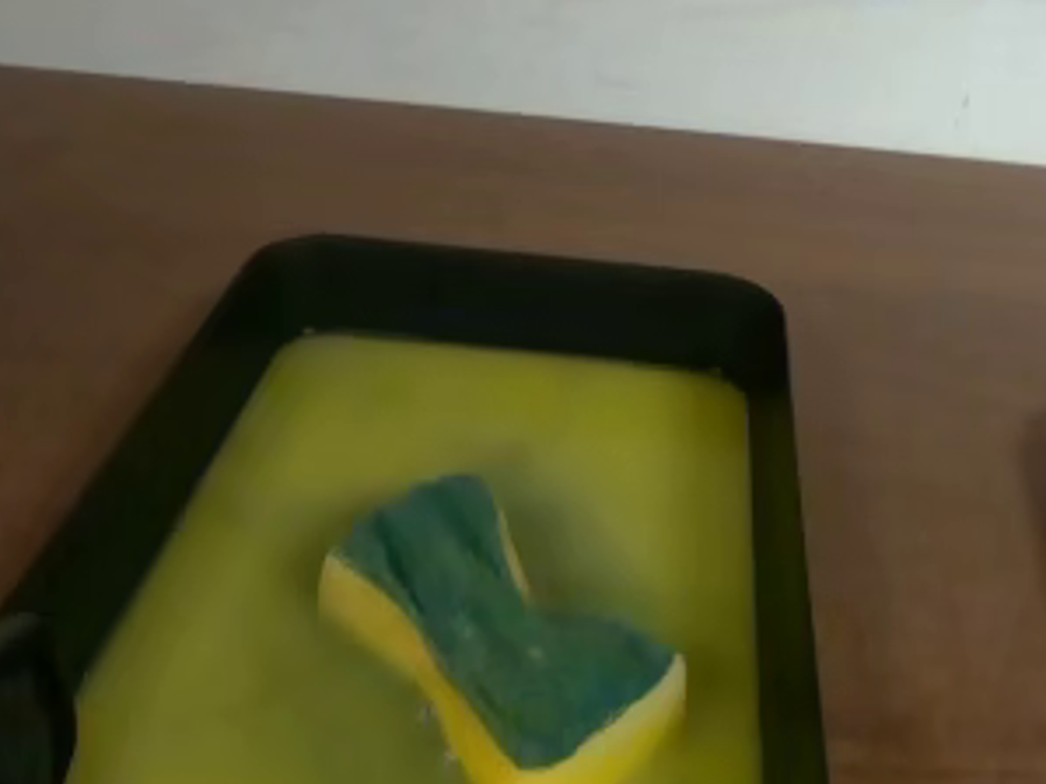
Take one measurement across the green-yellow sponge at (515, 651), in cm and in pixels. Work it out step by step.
Physical size ≈ 9.4 cm
Edge pixels: (392, 502), (621, 780)
Apparent size = √((621 - 392)² + (780 - 502)²) = 360 px
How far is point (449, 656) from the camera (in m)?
0.27
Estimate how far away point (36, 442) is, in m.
0.37
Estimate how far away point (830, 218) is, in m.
0.56
